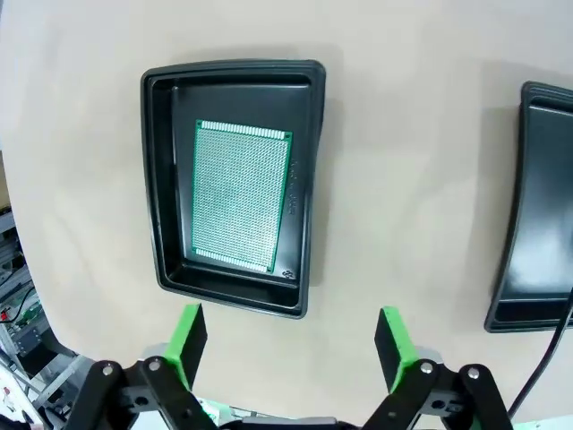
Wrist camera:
Tell me how far it is between the spot at (71,172) and the spot at (240,337). Measure in cm. Digits only.
25.9
Please report the distance between the lens and the spot at (240,337). Measure in cm. Digits only.
31.2
camera to the spot at (154,396) distance pls
Measure in cm. Digits only.
8.2
What's the z-distance of the spot at (467,227) from the camera? Measure in cm. Digits only.
22.2
How far is the spot at (15,209) to the spot at (467,227)? Measure in cm. Digits only.
55.5
